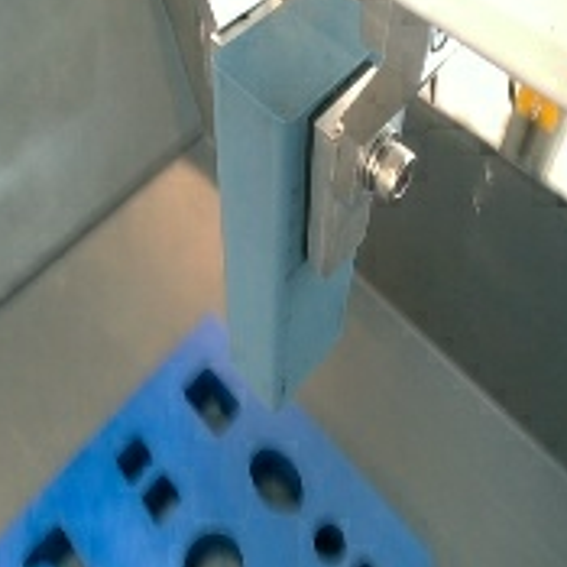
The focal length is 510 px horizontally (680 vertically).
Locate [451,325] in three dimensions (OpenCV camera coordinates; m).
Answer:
(0.151, 0.029, 0.460)

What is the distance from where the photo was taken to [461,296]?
441 mm

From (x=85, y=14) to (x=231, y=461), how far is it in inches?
15.55

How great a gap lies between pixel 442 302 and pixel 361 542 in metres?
0.187

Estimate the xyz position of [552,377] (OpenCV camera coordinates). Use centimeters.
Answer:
(21.5, 5.7, 40.9)

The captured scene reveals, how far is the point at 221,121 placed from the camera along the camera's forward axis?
4.94 inches

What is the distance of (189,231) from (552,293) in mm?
344

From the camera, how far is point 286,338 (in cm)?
16.3

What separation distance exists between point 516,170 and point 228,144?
305mm

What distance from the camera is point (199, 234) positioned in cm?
54.1

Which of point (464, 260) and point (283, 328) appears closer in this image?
point (283, 328)

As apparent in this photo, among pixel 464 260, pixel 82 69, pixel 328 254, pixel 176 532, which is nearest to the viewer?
pixel 328 254

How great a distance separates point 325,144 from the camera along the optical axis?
0.368ft

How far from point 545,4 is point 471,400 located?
42.9 centimetres

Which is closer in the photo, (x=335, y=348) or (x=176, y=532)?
(x=176, y=532)

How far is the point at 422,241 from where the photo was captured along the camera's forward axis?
44.9cm

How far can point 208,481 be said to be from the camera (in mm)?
368

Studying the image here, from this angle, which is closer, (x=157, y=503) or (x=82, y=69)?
(x=157, y=503)

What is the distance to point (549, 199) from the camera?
0.362 m

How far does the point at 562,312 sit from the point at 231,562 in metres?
0.287

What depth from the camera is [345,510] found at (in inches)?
14.20

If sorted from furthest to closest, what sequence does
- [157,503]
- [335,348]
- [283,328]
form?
[335,348]
[157,503]
[283,328]

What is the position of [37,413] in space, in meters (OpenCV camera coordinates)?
(-0.222, 0.088, 0.442)
